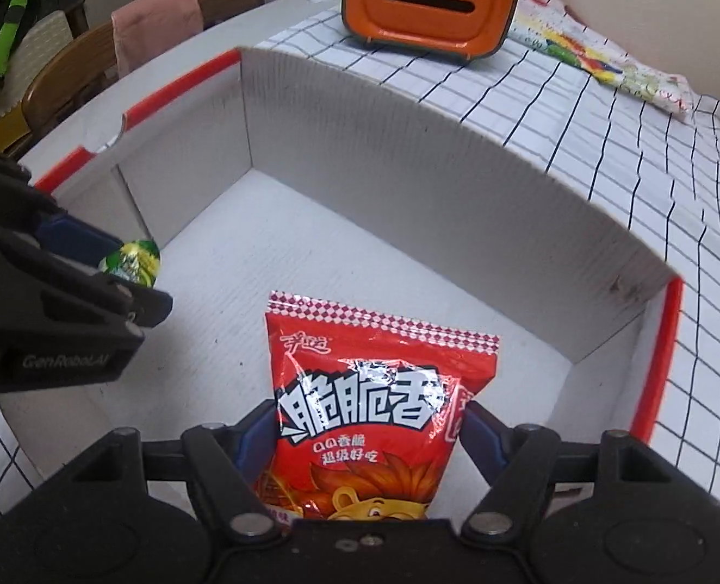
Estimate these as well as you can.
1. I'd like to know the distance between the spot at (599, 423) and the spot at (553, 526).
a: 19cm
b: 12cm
b
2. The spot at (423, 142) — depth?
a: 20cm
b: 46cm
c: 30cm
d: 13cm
a
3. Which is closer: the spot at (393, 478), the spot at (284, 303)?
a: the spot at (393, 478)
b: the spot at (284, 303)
a
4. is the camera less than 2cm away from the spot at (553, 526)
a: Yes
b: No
b
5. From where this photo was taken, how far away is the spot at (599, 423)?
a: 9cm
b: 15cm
b
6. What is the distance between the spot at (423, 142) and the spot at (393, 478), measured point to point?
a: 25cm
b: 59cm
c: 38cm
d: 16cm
d
